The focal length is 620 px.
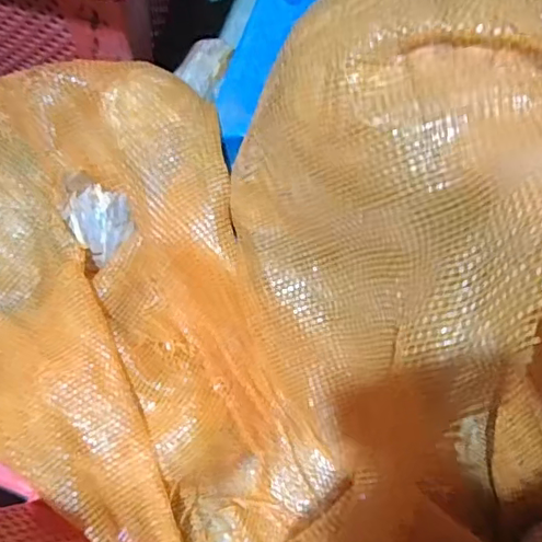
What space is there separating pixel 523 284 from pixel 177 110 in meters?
0.388

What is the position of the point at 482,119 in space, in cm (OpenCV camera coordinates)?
(13.2, -9.4, 39.9)

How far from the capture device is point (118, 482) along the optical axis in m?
0.549

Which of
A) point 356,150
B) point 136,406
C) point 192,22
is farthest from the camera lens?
point 192,22

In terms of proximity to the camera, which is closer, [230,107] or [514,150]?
[514,150]

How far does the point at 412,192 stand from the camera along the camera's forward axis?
1.360ft

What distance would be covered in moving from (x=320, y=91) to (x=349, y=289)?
153 mm

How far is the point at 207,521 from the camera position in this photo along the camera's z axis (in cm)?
62.8

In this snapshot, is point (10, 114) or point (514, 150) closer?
point (514, 150)

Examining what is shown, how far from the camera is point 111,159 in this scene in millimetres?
641

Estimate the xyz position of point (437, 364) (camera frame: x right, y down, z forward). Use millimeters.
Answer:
(98, 55, 368)

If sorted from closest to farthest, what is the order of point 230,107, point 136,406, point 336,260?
1. point 336,260
2. point 136,406
3. point 230,107

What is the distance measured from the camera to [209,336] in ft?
2.010

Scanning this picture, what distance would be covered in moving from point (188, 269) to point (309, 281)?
12.5 centimetres

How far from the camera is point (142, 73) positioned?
629mm

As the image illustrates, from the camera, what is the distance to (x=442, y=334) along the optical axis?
370 mm

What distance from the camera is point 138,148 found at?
594mm

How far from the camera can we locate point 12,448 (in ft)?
1.777

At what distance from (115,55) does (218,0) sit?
30.1 centimetres

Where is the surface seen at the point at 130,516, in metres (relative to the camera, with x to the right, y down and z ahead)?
(-0.127, 0.222, 0.549)

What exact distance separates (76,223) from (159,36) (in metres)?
0.353

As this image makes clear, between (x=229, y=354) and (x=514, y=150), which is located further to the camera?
(x=229, y=354)

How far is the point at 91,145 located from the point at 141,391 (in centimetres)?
25.5
